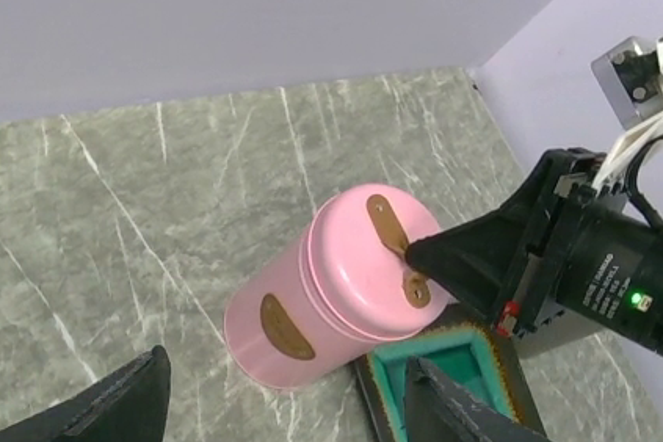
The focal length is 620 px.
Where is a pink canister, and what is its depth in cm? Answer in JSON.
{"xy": [337, 295], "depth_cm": 39.3}
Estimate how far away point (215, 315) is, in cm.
52.7
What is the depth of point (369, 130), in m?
0.713
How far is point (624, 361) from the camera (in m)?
0.797
